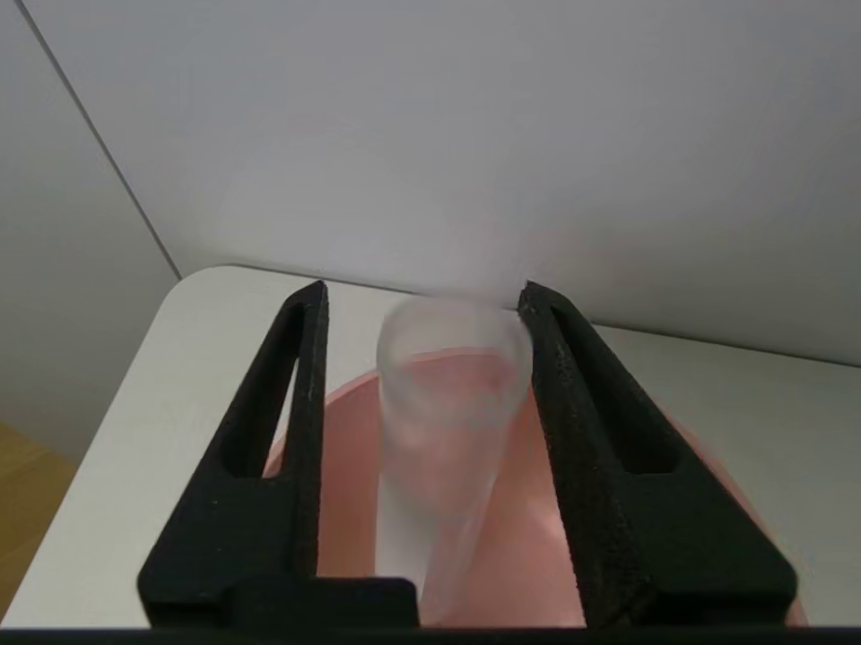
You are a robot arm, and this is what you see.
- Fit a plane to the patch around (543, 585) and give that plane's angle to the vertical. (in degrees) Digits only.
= 65
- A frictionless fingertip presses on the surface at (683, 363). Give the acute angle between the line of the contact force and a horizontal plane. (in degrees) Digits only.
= 90
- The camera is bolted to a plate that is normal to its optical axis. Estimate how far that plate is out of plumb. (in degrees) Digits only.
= 60
